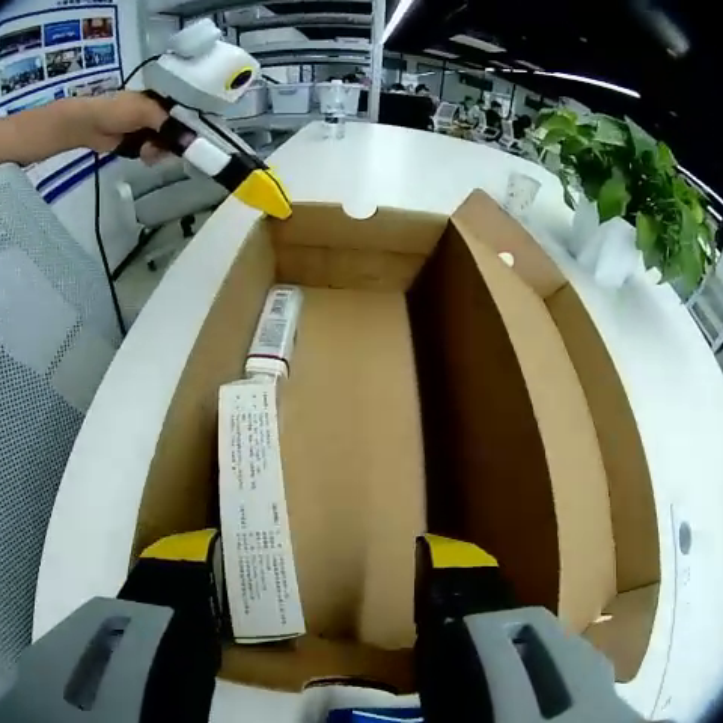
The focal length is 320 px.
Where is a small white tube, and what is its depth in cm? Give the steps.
Pixel: (271, 347)
Endpoints: (257, 328), (295, 335)
Apparent size = √((295 − 257)² + (335 − 328)²) = 39 px
Physical size ≈ 2.8 cm
Distance from the camera = focal length × physical size ÷ apparent size = 320 × 2.8 ÷ 39 = 23.0 cm
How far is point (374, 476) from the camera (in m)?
0.19
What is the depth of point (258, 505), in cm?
12.1
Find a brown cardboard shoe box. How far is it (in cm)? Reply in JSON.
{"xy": [457, 402], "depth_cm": 19.1}
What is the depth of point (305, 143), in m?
0.70
